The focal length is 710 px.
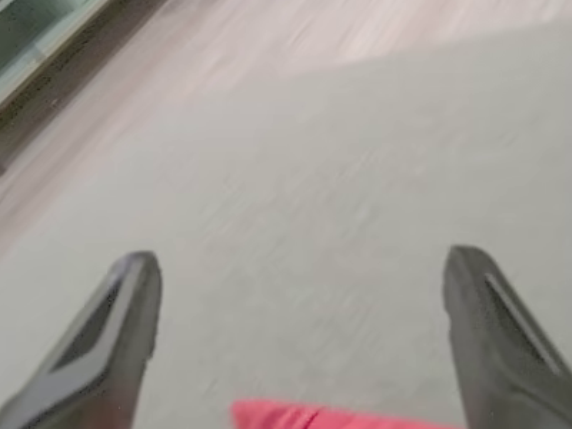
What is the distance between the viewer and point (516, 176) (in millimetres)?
284

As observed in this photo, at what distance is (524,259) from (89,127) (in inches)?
68.47

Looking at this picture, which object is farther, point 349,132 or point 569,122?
point 349,132

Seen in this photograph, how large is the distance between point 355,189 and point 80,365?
0.264m

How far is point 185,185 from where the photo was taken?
45.7cm

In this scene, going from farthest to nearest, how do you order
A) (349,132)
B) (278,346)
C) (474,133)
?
1. (349,132)
2. (474,133)
3. (278,346)

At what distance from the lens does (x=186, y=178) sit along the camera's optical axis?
0.461 metres

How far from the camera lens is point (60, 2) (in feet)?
6.897

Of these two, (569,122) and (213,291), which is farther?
(213,291)

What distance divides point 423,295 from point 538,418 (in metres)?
0.190

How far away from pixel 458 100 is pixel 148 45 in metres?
1.863

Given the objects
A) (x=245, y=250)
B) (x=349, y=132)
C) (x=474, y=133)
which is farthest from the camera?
(x=349, y=132)

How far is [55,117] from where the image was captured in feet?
6.806

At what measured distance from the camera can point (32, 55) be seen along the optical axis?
2.035m

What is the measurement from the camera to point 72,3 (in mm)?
2116

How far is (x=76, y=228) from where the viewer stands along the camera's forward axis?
0.508 m

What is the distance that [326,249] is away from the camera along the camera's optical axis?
1.042 ft

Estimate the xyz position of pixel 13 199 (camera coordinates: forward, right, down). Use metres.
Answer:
(1.778, -0.687, -0.038)

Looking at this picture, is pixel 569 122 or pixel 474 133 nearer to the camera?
pixel 569 122

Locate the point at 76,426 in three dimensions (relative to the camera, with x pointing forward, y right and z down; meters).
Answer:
(0.076, -0.023, 0.023)

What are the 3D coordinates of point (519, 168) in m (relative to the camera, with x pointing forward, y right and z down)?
(0.287, 0.096, -0.019)

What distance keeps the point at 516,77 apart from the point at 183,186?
215 millimetres

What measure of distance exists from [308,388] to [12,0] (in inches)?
80.15
